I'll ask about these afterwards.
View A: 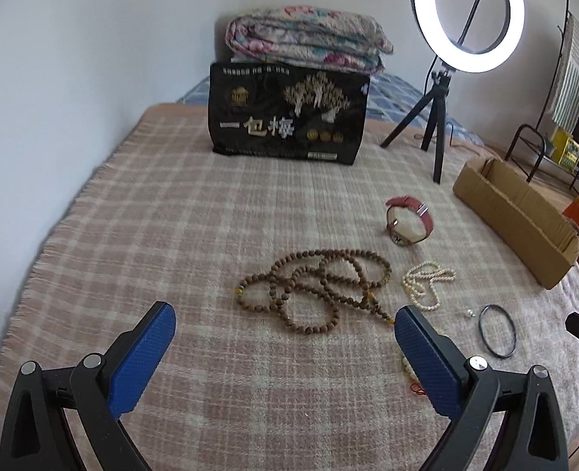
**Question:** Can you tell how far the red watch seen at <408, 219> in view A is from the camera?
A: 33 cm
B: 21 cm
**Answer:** A

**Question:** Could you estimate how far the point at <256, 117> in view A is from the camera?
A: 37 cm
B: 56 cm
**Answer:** A

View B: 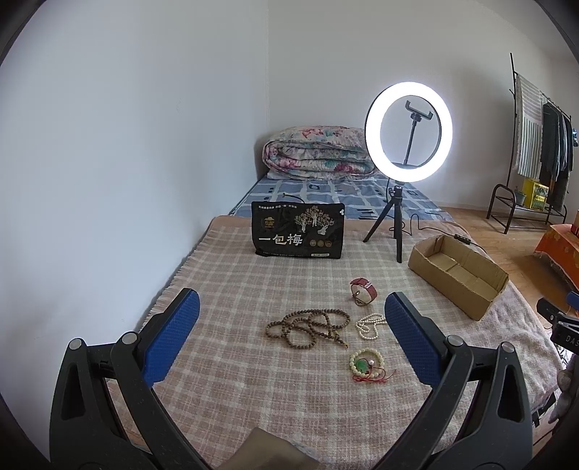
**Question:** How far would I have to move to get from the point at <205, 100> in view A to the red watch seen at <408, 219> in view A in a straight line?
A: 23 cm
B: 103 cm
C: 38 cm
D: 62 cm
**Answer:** D

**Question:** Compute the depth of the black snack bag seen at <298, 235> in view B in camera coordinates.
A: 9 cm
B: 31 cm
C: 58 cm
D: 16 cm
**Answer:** C

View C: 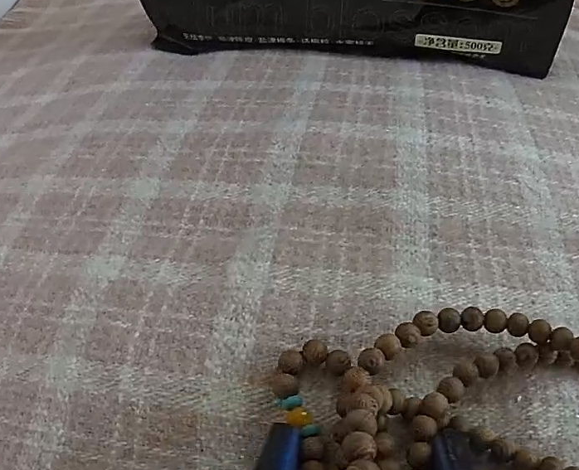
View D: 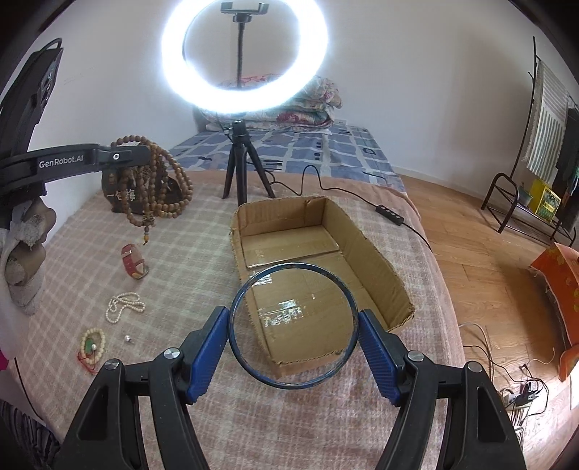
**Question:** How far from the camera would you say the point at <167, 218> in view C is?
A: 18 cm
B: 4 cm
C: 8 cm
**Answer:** A

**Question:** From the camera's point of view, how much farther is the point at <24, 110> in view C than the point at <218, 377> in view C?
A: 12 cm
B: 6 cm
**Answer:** A

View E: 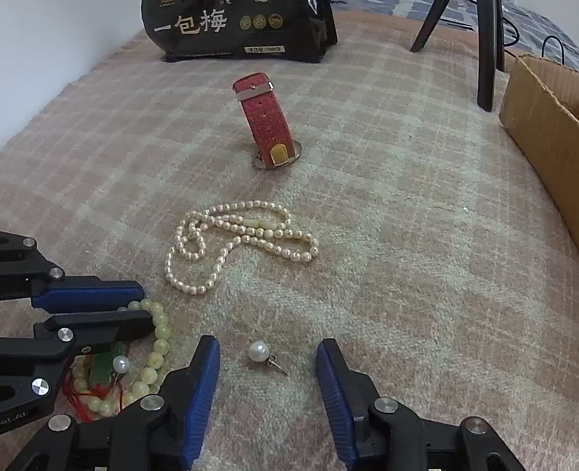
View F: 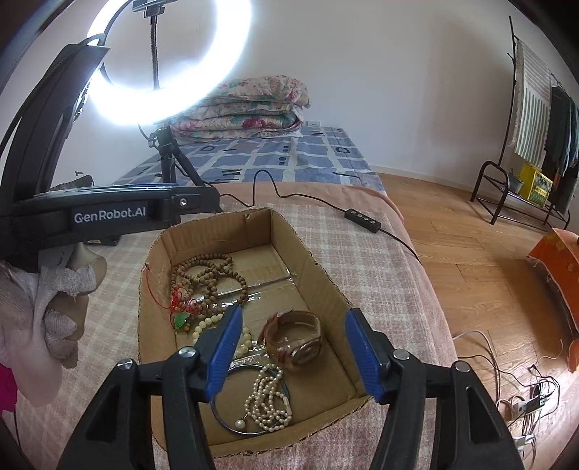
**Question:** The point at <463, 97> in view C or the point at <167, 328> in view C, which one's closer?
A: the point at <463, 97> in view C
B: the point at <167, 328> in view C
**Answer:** B

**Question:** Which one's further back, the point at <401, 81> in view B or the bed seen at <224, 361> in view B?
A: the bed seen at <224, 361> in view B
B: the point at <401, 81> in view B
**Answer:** B

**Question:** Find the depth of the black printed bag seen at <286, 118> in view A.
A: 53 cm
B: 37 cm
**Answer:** B

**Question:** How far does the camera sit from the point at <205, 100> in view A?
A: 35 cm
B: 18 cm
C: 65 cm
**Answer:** C

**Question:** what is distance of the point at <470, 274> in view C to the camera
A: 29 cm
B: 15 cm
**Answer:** B

